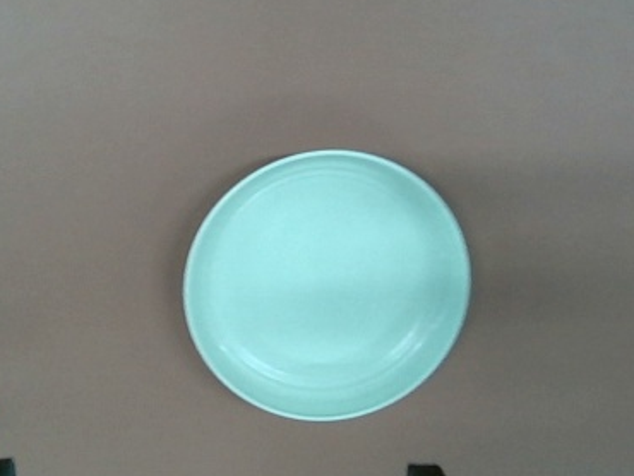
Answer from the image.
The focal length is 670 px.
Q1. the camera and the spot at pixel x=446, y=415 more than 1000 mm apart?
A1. no

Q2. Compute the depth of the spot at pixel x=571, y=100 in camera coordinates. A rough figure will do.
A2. approximately 47 cm

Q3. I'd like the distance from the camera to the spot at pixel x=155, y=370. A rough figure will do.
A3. approximately 49 cm

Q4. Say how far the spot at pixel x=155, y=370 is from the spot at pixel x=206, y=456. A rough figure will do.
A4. approximately 8 cm

